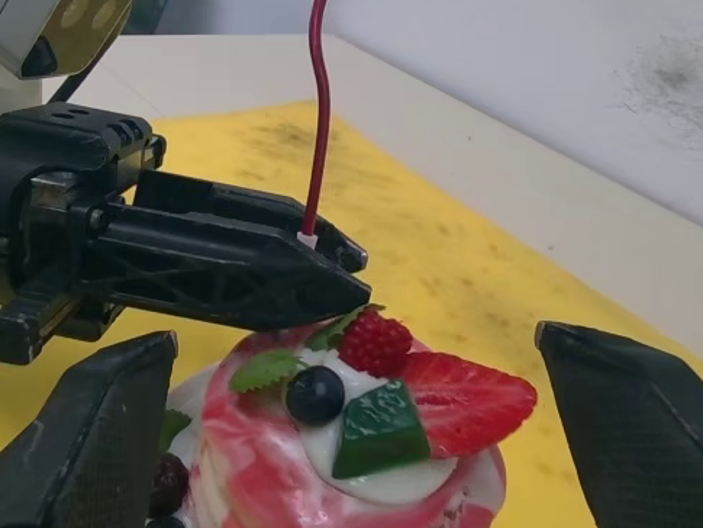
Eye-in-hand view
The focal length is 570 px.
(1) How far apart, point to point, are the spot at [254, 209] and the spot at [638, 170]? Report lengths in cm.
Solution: 54
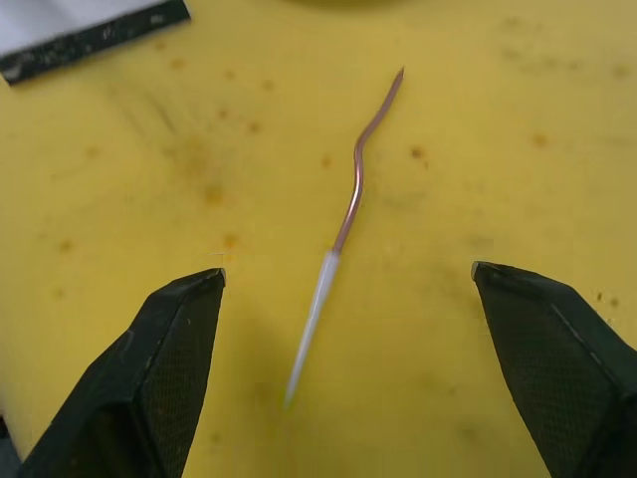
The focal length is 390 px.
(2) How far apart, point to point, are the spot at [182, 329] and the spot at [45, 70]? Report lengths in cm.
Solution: 17
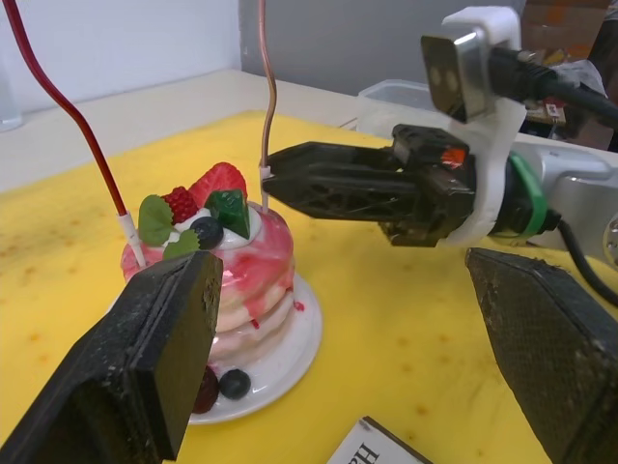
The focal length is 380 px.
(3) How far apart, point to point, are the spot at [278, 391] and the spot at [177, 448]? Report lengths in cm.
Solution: 12
